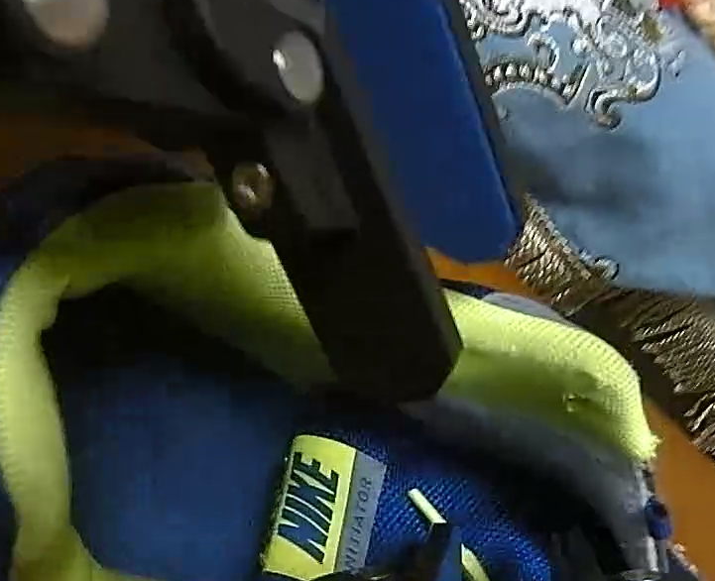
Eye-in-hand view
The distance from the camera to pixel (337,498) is 0.165 m.
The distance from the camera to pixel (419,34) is 0.105 m.
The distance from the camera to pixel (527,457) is 0.165 m.
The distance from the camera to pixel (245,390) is 0.172 m.
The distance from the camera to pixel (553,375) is 0.135 m.
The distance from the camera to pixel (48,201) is 0.100 m.
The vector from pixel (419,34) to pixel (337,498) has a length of 0.105 m.
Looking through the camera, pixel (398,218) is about 0.090 m away.
